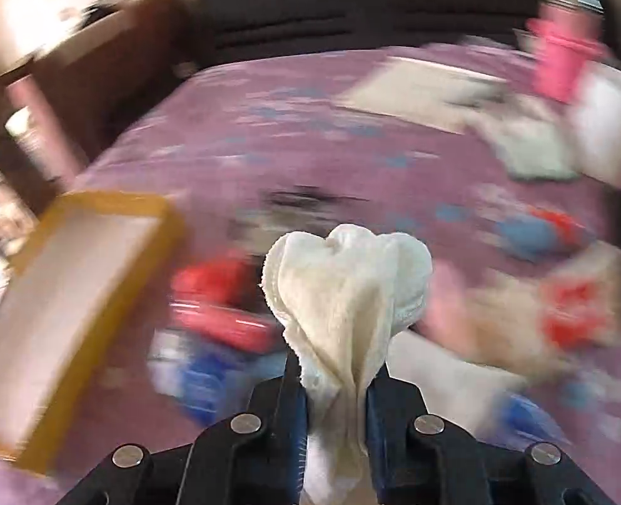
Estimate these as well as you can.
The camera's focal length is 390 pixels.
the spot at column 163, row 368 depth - 26.7 cm
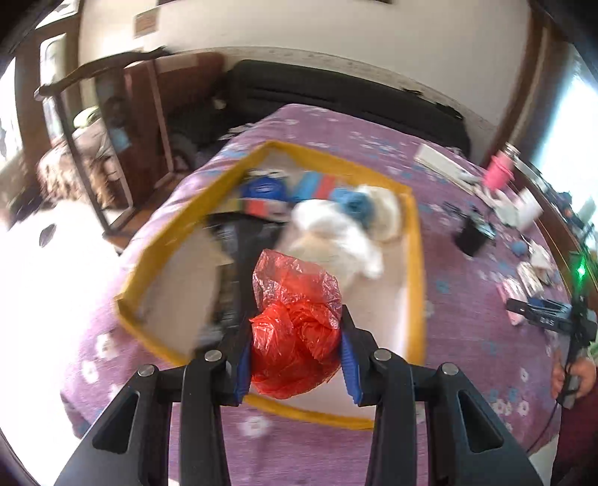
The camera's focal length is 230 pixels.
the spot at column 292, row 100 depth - 131.8 cm
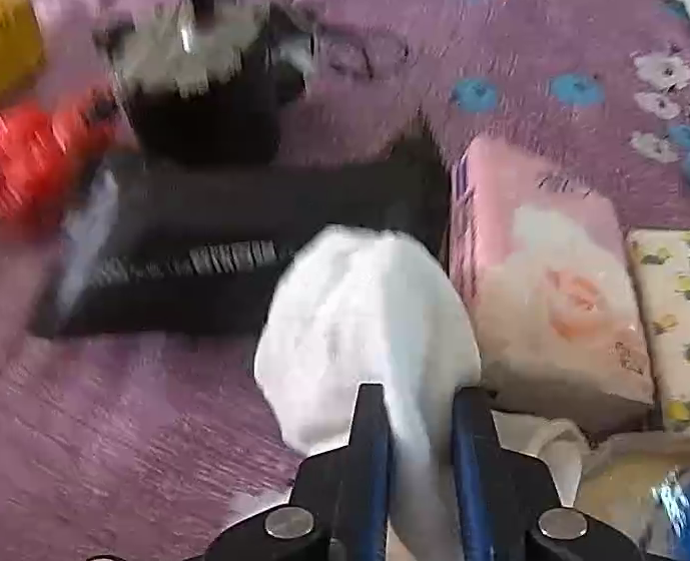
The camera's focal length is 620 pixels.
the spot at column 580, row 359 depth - 13.8 cm
